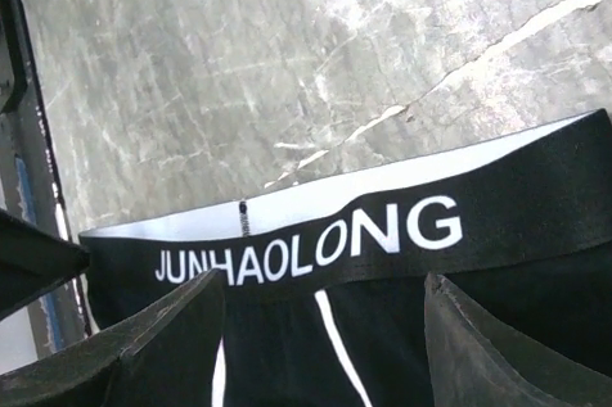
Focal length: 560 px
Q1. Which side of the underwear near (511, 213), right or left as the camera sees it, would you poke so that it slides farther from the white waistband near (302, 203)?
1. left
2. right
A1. 1.

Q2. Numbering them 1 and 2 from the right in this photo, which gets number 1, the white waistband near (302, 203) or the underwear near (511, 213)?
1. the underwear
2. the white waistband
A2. 1.

